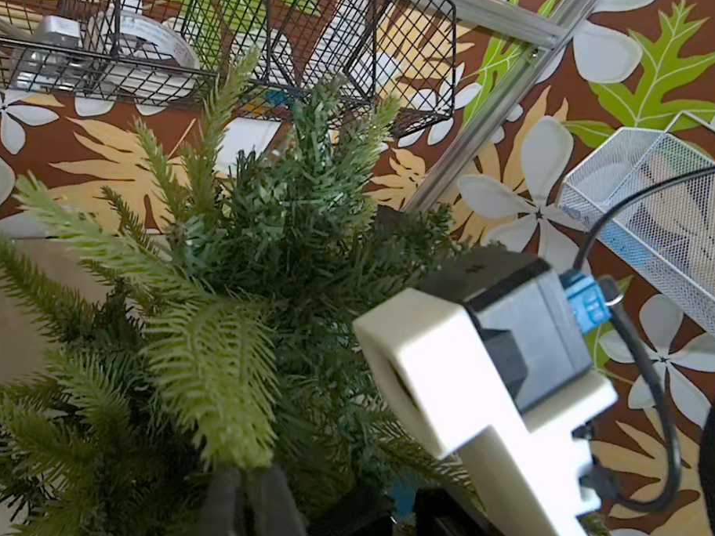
The spot at [300, 74] is at a depth of 60.5cm.
From the camera's viewpoint, the closer of the spot at [689, 521] and the spot at [117, 3] is the spot at [117, 3].
From the lens, the spot at [332, 356] is about 22.5cm away.
The distance from the camera to the spot at [377, 240] is 24.5cm.
The image puts the spot at [7, 186] at a depth of 49.3cm.
The estimated depth of the spot at [313, 336] from the camera is 22.4cm.
The direct distance between the spot at [7, 186] and the spot at [300, 74] works out to 35.1cm.
